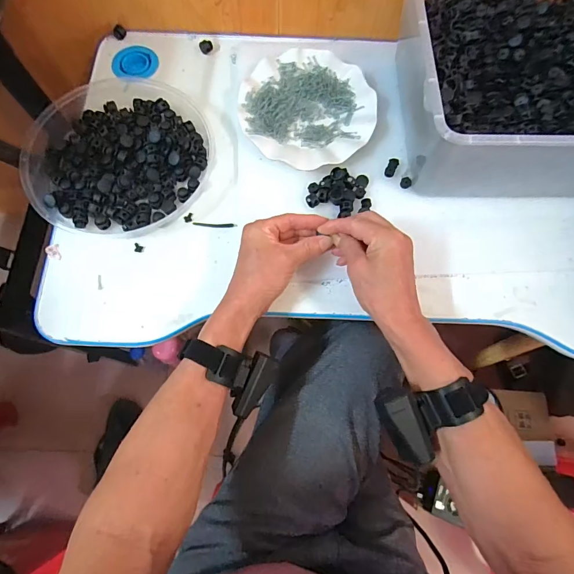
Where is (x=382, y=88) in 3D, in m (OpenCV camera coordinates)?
(0.140, -0.290, 0.542)

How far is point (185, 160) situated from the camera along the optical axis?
0.485 m

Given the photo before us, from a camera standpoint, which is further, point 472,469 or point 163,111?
point 163,111

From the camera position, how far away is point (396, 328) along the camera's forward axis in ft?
1.188

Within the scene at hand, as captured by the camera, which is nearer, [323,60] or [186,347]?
[186,347]

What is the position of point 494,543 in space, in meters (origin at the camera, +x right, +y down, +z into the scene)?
(0.177, 0.219, 0.316)

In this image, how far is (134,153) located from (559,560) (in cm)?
58.8

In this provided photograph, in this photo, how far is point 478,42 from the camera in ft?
1.553

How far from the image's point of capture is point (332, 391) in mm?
437

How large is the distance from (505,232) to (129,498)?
0.498 m

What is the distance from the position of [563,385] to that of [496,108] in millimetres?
631

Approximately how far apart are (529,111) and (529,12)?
0.468 ft

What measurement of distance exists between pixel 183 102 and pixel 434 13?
336mm

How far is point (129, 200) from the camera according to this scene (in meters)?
0.469

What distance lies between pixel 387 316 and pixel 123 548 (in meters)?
0.289

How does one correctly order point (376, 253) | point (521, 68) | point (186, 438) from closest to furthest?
point (186, 438), point (376, 253), point (521, 68)

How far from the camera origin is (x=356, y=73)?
0.517m

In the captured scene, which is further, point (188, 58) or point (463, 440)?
point (188, 58)

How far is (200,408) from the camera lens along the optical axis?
0.341 m

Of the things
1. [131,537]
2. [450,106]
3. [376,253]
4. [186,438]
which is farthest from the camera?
[450,106]

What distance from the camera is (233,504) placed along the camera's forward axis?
41.9cm

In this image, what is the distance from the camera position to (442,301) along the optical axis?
46.4 centimetres

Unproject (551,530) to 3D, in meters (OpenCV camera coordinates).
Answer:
(0.205, 0.189, 0.287)
